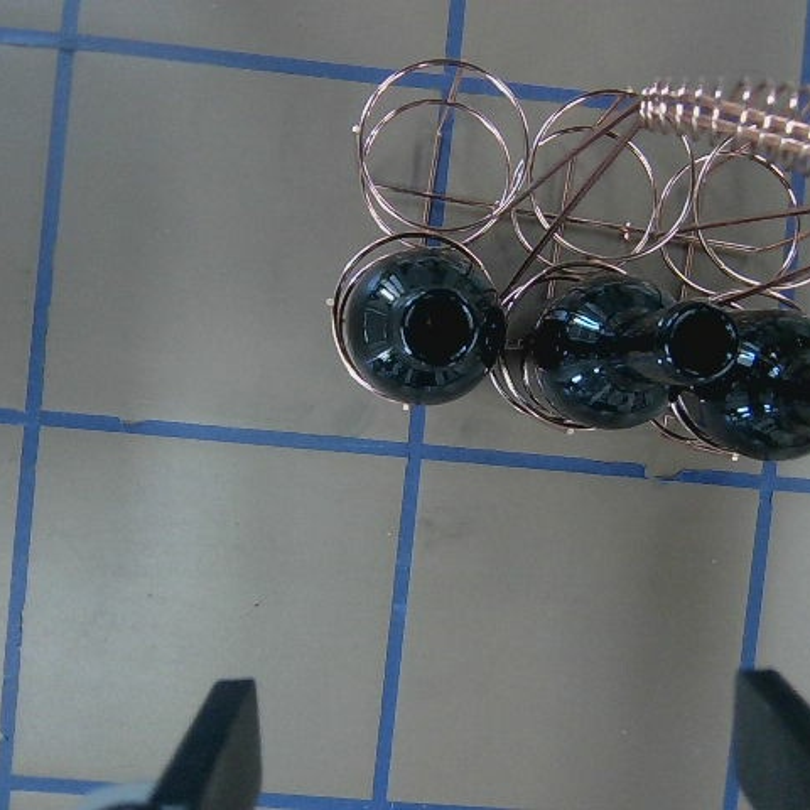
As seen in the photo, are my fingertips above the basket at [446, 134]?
No.

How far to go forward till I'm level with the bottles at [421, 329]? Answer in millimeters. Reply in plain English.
Along where the gripper points, the separation between its tips and the bottles at [421, 329] is 101 mm.

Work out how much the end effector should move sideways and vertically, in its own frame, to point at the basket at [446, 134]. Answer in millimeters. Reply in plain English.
The in-plane displacement from the gripper axis to the basket at [446, 134] amounts to 4 mm left and 201 mm up.

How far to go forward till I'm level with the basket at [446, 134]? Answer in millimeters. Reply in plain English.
Along where the gripper points, the separation between its tips and the basket at [446, 134] is 363 mm.

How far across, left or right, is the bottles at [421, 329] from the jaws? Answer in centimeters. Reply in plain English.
The left-right offset of the bottles at [421, 329] with respect to the end effector is 1.6 cm left.

